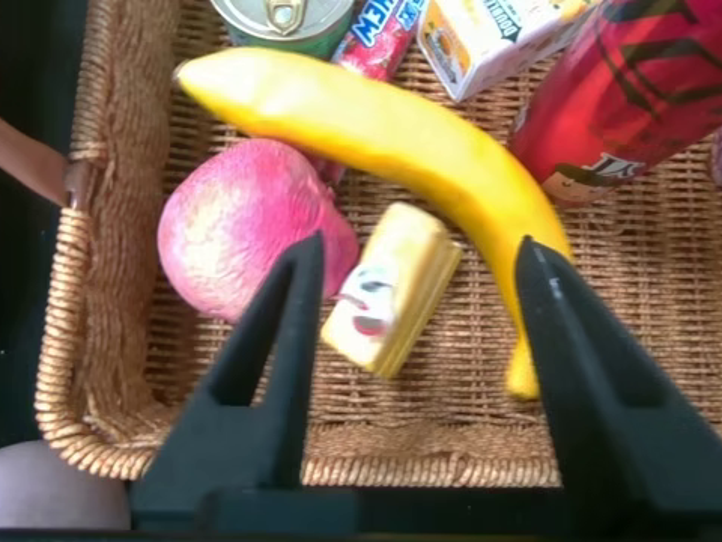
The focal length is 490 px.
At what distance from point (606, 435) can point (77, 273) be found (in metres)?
0.162

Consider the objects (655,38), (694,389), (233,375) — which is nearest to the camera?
(233,375)

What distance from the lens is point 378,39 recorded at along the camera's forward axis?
225mm

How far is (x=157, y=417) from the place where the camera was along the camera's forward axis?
19.4cm

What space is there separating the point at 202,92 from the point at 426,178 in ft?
0.317

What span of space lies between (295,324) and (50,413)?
103 mm

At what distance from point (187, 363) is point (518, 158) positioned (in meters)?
0.176

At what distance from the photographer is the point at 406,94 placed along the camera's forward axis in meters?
0.195

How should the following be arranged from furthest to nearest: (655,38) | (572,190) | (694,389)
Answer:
1. (694,389)
2. (572,190)
3. (655,38)

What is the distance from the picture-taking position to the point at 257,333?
106 millimetres

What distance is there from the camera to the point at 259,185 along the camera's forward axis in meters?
0.167

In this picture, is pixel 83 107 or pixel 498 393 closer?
pixel 83 107

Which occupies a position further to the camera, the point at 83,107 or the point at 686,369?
the point at 686,369

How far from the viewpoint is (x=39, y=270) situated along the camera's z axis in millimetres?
232

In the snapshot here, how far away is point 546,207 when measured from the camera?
0.630 feet

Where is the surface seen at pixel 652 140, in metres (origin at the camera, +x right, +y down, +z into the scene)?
(0.098, -0.044, 0.160)

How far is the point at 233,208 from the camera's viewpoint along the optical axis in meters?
0.165

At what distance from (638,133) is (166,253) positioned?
166mm

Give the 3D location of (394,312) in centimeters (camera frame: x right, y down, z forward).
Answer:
(1.4, 1.6, 19.2)

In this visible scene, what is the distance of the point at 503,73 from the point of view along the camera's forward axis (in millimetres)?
232

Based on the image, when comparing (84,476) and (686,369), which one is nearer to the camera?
(84,476)

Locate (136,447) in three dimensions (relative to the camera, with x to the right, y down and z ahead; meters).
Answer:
(-0.073, 0.057, 0.160)

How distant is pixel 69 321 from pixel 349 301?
97 millimetres
